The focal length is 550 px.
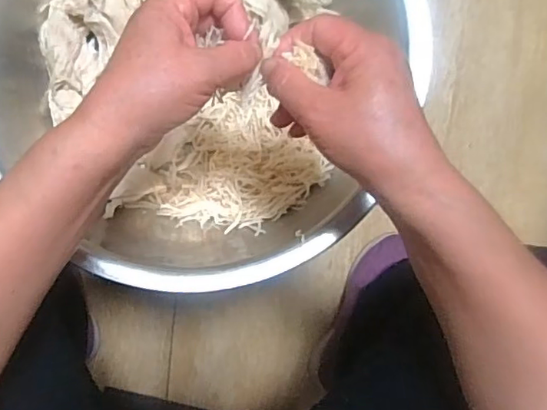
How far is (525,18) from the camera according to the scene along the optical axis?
0.841m

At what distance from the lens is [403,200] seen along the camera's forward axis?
305 mm

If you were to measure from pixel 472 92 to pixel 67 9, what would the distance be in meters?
0.583

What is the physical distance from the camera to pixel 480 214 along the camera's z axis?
1.020ft

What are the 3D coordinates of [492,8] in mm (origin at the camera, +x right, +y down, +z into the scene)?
(306, -281, 833)

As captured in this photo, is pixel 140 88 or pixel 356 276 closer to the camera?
pixel 140 88

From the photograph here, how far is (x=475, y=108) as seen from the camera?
83.7cm

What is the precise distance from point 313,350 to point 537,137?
1.459 feet

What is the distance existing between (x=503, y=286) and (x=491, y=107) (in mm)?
592

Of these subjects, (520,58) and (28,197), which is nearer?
(28,197)

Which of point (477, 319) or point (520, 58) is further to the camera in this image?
point (520, 58)

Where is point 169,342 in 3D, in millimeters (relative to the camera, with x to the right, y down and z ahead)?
(-154, 199, 789)

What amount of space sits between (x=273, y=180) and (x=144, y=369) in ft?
1.344

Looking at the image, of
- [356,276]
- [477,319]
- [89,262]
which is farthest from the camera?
[356,276]

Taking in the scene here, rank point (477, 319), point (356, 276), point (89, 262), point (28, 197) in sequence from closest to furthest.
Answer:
point (28, 197)
point (477, 319)
point (89, 262)
point (356, 276)

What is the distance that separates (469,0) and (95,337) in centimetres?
71.5

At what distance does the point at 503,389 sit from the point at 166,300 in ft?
1.778

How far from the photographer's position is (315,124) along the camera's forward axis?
30.9 cm

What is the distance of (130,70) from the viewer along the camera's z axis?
287 mm

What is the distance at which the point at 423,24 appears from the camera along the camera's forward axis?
456mm

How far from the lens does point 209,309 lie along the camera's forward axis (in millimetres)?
796

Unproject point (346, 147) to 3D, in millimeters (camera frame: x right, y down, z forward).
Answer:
(37, -31, 305)

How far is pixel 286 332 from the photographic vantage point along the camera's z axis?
2.656ft
